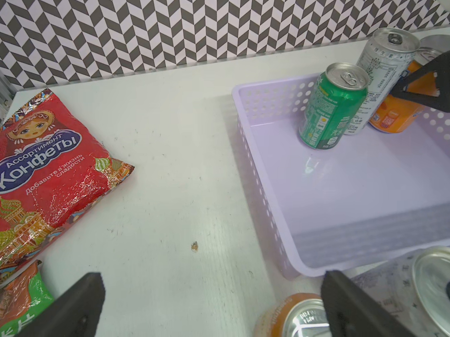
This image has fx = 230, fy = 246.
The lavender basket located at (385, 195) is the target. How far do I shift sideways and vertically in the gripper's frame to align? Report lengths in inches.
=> 10.3in to the right and 4.6in down
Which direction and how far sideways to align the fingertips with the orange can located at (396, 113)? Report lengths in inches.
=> 11.9in to the right
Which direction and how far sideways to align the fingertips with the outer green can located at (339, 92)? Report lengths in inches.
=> 6.9in to the right
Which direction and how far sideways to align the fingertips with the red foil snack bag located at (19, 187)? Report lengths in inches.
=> 10.0in to the left
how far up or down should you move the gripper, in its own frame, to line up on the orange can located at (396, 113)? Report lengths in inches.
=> 1.0in down
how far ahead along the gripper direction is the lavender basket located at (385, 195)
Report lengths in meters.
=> 0.202m
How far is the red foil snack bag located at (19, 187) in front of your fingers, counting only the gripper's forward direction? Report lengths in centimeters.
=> 19.7cm
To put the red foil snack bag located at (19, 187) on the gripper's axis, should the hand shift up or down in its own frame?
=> down
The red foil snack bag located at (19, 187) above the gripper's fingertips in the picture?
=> yes
